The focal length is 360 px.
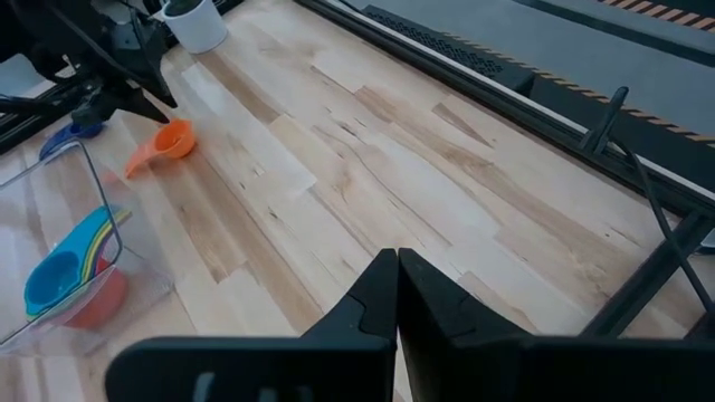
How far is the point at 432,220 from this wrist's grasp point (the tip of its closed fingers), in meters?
0.316

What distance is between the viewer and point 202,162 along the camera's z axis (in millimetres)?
553

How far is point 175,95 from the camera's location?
66.7cm

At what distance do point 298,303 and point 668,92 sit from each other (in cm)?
195.6

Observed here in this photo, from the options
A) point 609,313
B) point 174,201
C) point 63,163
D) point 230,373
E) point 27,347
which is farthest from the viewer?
point 63,163

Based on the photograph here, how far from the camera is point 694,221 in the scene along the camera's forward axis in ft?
1.110

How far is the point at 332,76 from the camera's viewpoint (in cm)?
59.2

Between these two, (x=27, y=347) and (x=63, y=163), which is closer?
(x=27, y=347)

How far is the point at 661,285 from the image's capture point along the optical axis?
1.056 ft

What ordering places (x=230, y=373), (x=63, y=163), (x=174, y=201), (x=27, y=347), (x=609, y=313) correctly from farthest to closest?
(x=63, y=163), (x=174, y=201), (x=27, y=347), (x=609, y=313), (x=230, y=373)

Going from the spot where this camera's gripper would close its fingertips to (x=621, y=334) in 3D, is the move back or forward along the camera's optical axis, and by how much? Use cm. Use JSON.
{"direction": "forward", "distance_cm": 20.5}

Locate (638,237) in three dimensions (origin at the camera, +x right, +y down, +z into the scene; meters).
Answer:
(0.275, 0.033, 0.358)

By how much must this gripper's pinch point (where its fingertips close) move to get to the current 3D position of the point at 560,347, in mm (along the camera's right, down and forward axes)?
(9, -5, -74)

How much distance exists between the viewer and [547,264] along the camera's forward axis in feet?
1.192

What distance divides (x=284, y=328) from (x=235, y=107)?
1.275 feet

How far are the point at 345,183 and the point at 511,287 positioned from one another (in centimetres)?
23.0

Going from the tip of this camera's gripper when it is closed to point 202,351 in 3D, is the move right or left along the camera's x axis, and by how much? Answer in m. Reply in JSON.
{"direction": "left", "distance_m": 0.026}

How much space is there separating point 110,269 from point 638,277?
0.494m

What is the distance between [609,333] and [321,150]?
0.385m

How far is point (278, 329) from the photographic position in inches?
15.24

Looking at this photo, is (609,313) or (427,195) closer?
(609,313)

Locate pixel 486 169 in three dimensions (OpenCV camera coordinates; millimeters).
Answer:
(150, -42, 437)

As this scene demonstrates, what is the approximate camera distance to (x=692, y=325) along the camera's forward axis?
1.005 ft

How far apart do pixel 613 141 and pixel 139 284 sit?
1.886 ft

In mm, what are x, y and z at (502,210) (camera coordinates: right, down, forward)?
(156, 7, 404)

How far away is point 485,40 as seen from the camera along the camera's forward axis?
6.698 feet

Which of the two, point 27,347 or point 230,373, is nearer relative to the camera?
point 230,373
